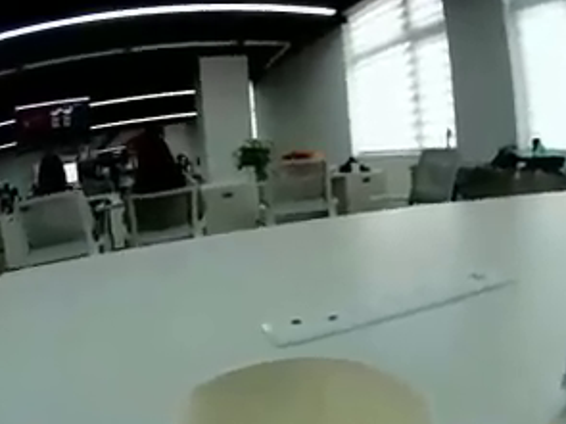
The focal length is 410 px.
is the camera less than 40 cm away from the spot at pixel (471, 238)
No
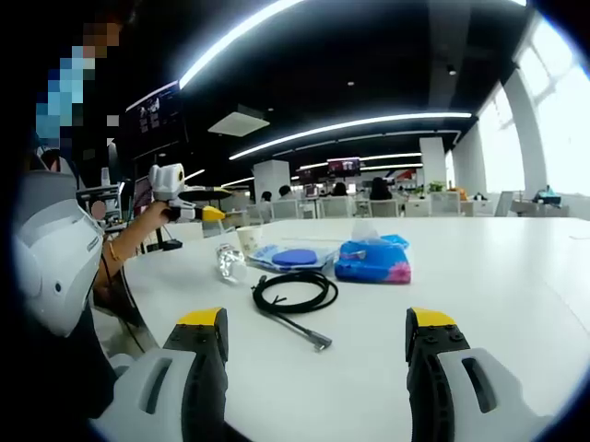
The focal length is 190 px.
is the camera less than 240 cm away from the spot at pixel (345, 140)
No
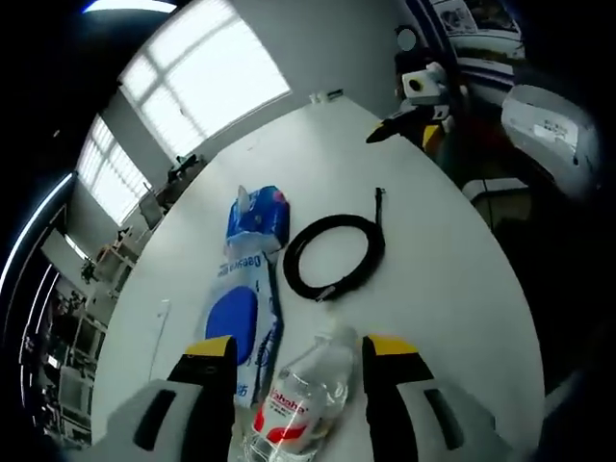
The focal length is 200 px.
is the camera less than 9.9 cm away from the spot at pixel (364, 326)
No
